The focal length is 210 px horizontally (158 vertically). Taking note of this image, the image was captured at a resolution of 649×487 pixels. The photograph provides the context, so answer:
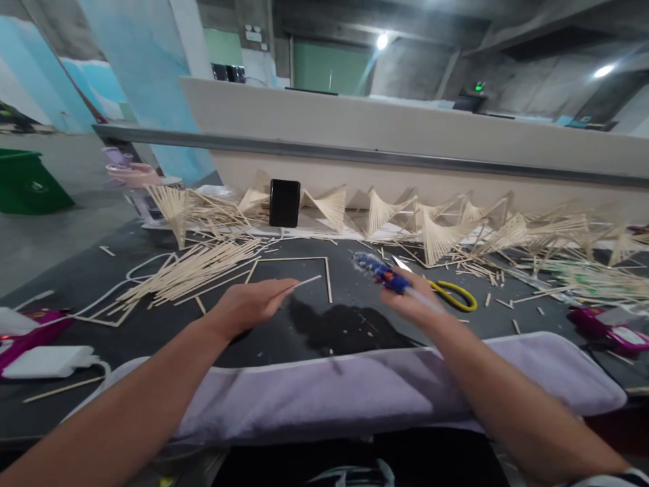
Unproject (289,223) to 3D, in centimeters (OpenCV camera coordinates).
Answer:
(-9.2, -7.3, 59.4)

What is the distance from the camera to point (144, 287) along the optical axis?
1.318ft

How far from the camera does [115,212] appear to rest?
1.919m

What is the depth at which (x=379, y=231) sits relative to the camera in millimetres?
659

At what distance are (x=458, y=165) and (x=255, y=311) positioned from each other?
0.720m

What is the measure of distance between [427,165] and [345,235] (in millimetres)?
364

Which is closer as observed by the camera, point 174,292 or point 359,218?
point 174,292

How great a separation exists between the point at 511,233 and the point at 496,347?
1.331 ft

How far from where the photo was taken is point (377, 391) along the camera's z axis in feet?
0.893

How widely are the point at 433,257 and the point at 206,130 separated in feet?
2.242

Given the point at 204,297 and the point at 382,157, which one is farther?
the point at 382,157

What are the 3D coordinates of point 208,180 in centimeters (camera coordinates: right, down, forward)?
(-53.1, -38.8, 103.7)

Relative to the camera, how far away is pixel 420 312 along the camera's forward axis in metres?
0.265

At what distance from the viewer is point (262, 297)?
0.303m

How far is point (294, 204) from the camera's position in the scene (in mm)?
579

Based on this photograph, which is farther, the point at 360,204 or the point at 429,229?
the point at 360,204

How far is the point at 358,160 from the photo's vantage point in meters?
0.601

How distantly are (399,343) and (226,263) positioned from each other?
15.70 inches

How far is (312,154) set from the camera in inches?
23.05

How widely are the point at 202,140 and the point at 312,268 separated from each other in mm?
503

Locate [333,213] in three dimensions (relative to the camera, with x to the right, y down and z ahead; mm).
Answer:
(28, -116, 615)

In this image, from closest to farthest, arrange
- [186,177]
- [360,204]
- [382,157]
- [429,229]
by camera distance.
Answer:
[429,229], [382,157], [360,204], [186,177]

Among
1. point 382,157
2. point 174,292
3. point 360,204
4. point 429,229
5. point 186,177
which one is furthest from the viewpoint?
point 186,177
